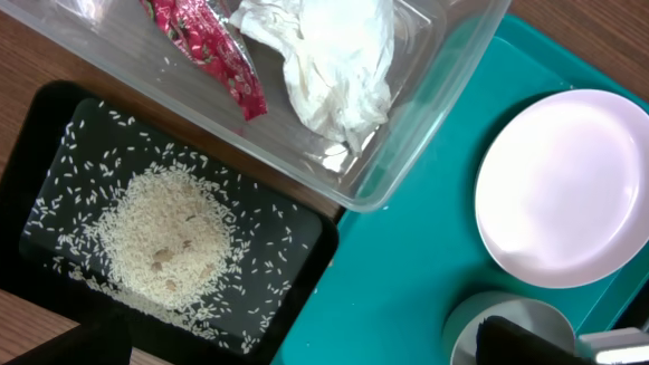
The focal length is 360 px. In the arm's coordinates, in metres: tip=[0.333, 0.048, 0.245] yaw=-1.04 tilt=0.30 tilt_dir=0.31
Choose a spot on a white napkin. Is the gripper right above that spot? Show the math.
White napkin: pixel (327, 56)
Spot straight below the gripper: (287, 194)
Offset right in the image ≈ 0.031 m
Offset up in the image ≈ 0.116 m
Image right, in the arm's axes = (cos(yaw), sin(yaw)) = (cos(-1.04), sin(-1.04)) = (0.506, -0.862)
Image up, in the arm's axes = (-sin(yaw), cos(yaw)) = (0.862, 0.506)
Move = offset right · image right + offset up · image up = 0.031 · (0.506, -0.862) + 0.116 · (0.862, 0.506) = (0.116, 0.032) m
Target = tip + move = (0.333, 0.048) + (0.116, 0.032) = (0.449, 0.080) m
Distance to move = √(0.116² + 0.032²) = 0.120 m
Lined up (within 0.02 m)? 0.120 ≥ 0.02, so no
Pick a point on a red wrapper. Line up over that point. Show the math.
Red wrapper: pixel (210, 50)
Spot straight below the gripper: (287, 194)
Offset right in the image ≈ -0.062 m
Offset up in the image ≈ 0.120 m
Image right, in the arm's axes = (cos(yaw), sin(yaw)) = (cos(-1.04), sin(-1.04)) = (0.506, -0.862)
Image up, in the arm's axes = (-sin(yaw), cos(yaw)) = (0.862, 0.506)
Move = offset right · image right + offset up · image up = -0.062 · (0.506, -0.862) + 0.120 · (0.862, 0.506) = (0.072, 0.114) m
Target = tip + move = (0.333, 0.048) + (0.072, 0.114) = (0.405, 0.162) m
Distance to move = √(0.072² + 0.114²) = 0.135 m
Already lined up (within 0.02 m)? 0.135 ≥ 0.02, so no
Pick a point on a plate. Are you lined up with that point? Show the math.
Plate: pixel (568, 183)
Spot straight below the gripper: (287, 194)
Offset right in the image ≈ 0.275 m
Offset up in the image ≈ 0.012 m
Image right, in the arm's axes = (cos(yaw), sin(yaw)) = (cos(-1.04), sin(-1.04)) = (0.506, -0.862)
Image up, in the arm's axes = (-sin(yaw), cos(yaw)) = (0.862, 0.506)
Move = offset right · image right + offset up · image up = 0.275 · (0.506, -0.862) + 0.012 · (0.862, 0.506) = (0.149, -0.231) m
Target = tip + move = (0.333, 0.048) + (0.149, -0.231) = (0.482, -0.183) m
Distance to move = √(0.149² + (-0.231)²) = 0.275 m
Lined up (within 0.02 m)? 0.275 ≥ 0.02, so no
